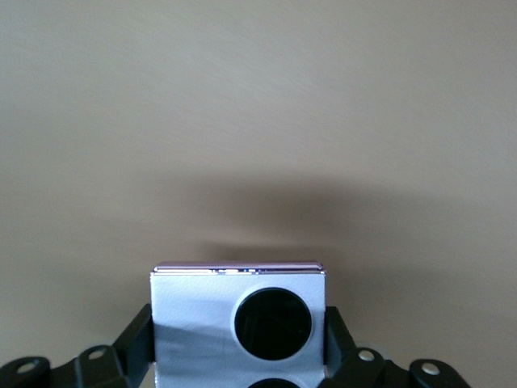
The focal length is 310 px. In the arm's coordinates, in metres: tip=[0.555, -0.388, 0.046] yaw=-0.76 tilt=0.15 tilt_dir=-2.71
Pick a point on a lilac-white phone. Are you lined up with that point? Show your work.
Lilac-white phone: at (238, 315)
Where the gripper would land: (241, 316)
Gap right in the image ≈ 0.003 m
Gap up in the image ≈ 0.021 m
Image right, in the arm's axes = (cos(yaw), sin(yaw)) = (cos(-0.76), sin(-0.76)) = (0.725, -0.689)
Image up, in the arm's axes = (-sin(yaw), cos(yaw)) = (0.689, 0.725)
Move = gap right * image right + gap up * image up = 0.003 * (0.725, -0.689) + 0.021 * (0.689, 0.725) = (0.017, 0.013) m
New position = tip + move = (0.555, -0.388) + (0.017, 0.013) = (0.572, -0.375) m
Length of the move = sqrt(0.017^2 + 0.013^2) = 0.021 m
Lined up (within 0.02 m)? 0.021 >= 0.02, so no
